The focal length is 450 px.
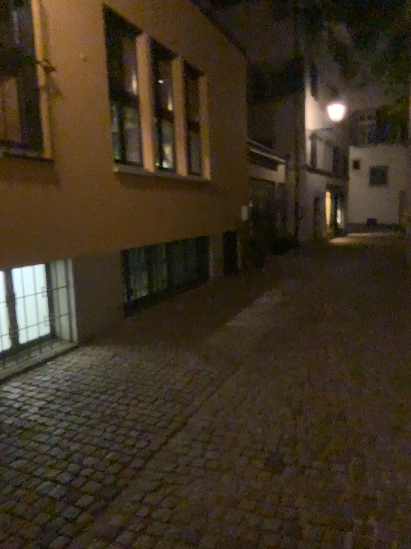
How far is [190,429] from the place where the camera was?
322 centimetres

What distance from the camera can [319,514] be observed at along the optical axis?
7.40 feet

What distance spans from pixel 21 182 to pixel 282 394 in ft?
10.3

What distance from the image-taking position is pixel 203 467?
273cm

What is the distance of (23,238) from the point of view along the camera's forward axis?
174 inches

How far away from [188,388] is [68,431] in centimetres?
111

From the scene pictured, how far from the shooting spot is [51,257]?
15.7 feet

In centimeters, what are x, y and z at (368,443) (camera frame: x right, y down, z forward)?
(105, 113, 288)

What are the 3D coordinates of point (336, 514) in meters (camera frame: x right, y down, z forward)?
(0.66, 1.23, 2.24)

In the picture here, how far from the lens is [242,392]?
382 cm

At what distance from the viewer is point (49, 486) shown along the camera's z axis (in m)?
2.61

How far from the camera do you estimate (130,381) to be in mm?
4094

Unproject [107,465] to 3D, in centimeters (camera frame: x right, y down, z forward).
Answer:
(-61, 124, 282)

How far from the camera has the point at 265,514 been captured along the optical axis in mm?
2281

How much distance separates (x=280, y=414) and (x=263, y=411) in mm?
134

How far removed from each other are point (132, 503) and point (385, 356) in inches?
118
